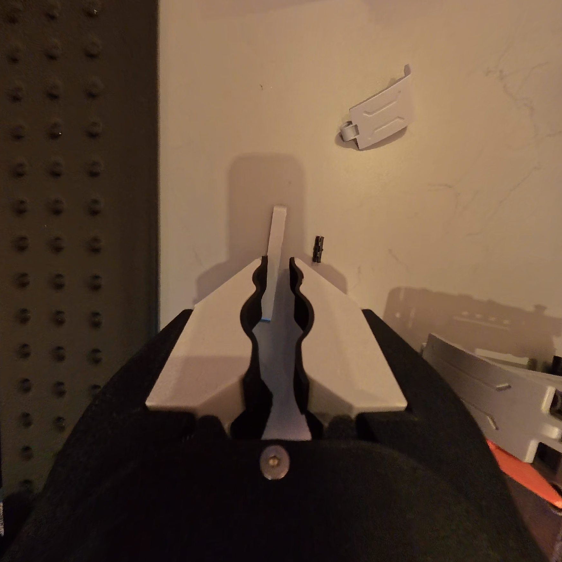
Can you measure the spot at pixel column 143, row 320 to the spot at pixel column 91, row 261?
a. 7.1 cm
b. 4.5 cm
b
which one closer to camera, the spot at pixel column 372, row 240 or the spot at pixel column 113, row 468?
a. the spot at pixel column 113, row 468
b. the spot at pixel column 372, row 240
a
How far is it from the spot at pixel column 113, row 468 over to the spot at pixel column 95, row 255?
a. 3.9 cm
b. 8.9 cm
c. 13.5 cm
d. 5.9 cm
c
